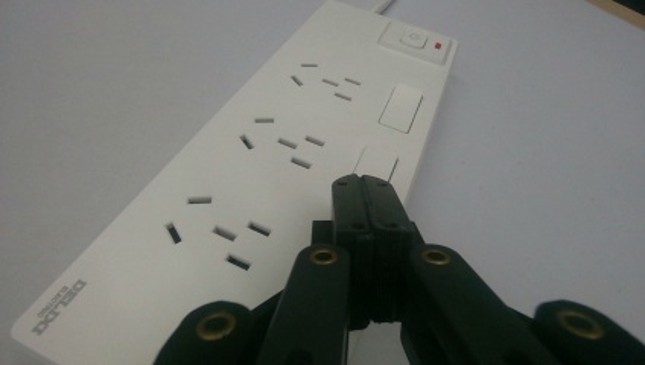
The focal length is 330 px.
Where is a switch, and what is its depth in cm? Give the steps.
Location: (397, 117)
Edges: (388, 102), (416, 113)
Apparent size = sqrt((416 - 388)^2 + (113 - 102)^2) = 30 px
Real size: about 1.4 cm
Depth = focal length * real size / apparent size = 330 * 1.4 / 30 = 15.4 cm
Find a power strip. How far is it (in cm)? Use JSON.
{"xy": [327, 117], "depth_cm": 14.7}
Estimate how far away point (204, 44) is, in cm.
20.3
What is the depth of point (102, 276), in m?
0.097
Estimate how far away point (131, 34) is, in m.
0.201
